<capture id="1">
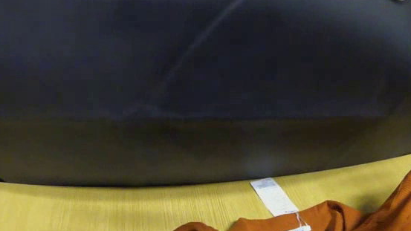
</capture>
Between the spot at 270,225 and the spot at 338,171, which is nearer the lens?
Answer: The spot at 270,225
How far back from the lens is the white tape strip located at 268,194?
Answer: About 12.4 in
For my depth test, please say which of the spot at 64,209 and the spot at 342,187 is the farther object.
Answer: The spot at 342,187
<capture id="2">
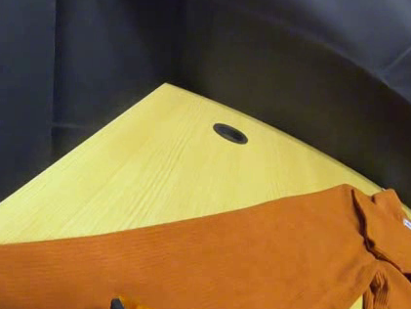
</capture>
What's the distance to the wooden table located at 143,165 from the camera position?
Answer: About 11.0 in
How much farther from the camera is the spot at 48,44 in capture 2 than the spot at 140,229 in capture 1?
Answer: 7.4 in
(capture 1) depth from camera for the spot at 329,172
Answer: About 14.7 in
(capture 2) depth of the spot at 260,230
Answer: About 10.4 in
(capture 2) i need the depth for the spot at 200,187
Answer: About 11.2 in
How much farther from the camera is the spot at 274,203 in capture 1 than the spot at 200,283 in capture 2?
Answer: 4.6 in
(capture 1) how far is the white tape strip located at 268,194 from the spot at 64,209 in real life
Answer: About 11.2 in
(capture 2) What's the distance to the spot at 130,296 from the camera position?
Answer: About 6.1 in
